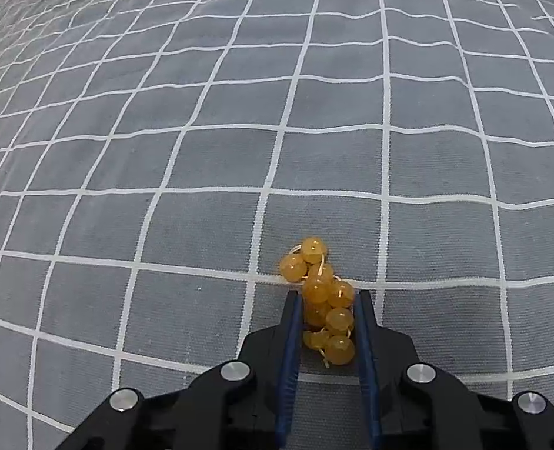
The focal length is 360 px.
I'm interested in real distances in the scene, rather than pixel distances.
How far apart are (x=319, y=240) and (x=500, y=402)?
83 millimetres

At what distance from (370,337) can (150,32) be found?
0.25 metres

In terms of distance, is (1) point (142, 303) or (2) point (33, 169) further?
(2) point (33, 169)

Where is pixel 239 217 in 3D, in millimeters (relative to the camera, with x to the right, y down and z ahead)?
(-15, -3, 146)

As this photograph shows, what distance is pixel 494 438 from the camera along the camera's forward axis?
0.195 feet

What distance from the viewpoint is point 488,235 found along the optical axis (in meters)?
0.13

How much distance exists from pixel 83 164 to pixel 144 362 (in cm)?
11.3

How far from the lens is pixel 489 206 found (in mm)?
131

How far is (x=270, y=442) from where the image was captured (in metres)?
0.07

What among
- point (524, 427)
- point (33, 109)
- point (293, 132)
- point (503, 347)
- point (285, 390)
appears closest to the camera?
point (524, 427)

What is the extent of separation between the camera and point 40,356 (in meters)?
0.13

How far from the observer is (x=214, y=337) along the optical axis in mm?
126

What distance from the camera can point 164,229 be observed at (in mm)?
149

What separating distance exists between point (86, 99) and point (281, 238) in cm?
16.9

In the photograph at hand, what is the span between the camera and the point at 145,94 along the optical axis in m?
0.20

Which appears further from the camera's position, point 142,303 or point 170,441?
point 142,303

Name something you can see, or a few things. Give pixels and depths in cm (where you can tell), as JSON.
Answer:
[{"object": "bunched amber bead bracelet", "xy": [322, 301]}, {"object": "grey checked bed", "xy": [380, 66], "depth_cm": 17.8}]

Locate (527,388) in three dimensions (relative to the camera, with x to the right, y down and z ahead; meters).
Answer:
(0.086, 0.060, 0.096)
